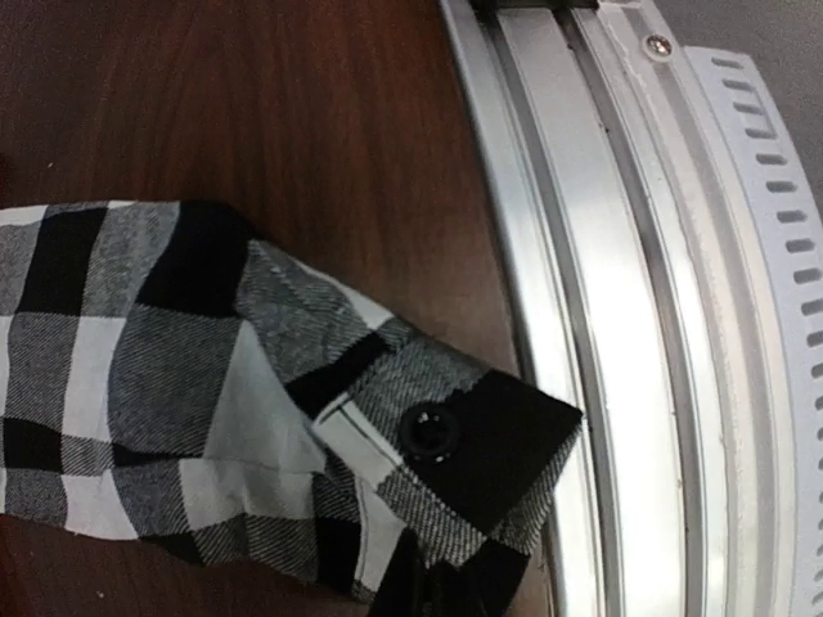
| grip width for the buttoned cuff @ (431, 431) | 4 cm. |
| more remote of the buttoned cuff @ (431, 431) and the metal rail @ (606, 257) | The metal rail. |
